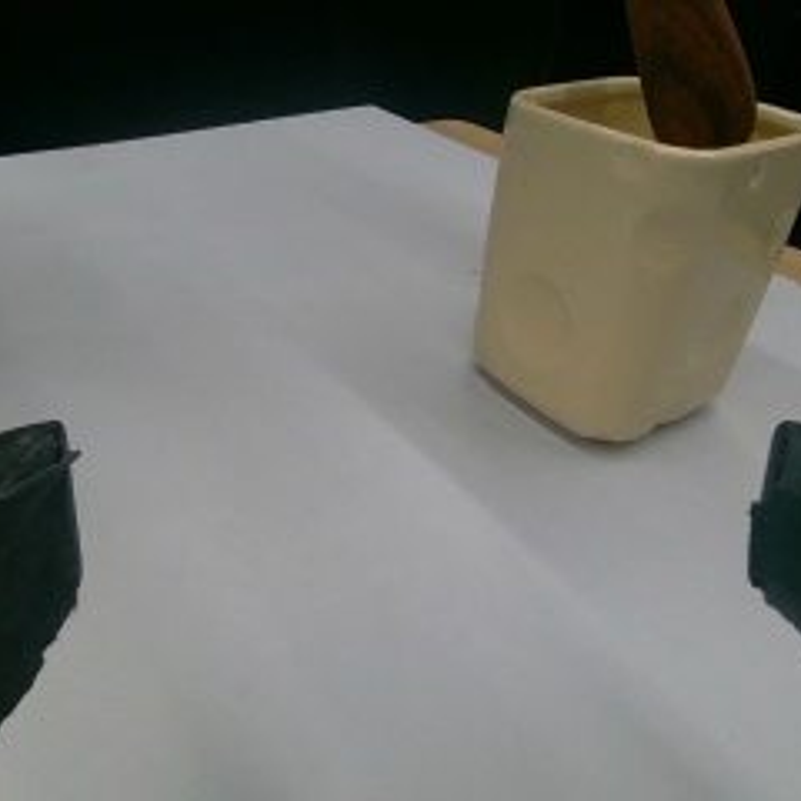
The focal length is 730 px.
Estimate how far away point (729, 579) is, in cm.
21.8
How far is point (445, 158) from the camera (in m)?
0.535
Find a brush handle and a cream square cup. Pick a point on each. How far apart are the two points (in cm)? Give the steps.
Brush handle: at (695, 71), depth: about 22.0 cm
Cream square cup: at (642, 225), depth: about 21.3 cm
Gap in the image plane: about 5.3 cm
Depth gap = 22.0 - 21.3 = 0.7 cm
Distance = sqrt(gap in the image plane^2 + depth gap^2) = sqrt(5.3^2 + 0.7^2) = 5.3 cm
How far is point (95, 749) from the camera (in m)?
0.169
